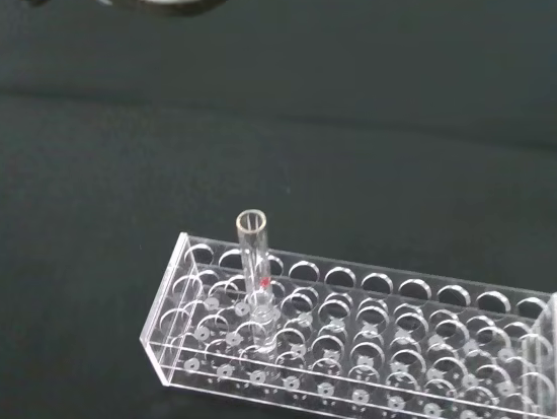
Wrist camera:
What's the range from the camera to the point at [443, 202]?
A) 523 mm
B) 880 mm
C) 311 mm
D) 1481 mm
A
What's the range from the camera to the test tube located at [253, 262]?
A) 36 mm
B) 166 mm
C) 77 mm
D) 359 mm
D
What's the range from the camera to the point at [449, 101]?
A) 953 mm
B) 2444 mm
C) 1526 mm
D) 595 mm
D
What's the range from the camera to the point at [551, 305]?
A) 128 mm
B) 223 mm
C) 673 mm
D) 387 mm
D
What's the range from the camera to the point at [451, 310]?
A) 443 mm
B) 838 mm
A
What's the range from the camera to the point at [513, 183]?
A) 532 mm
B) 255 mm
A
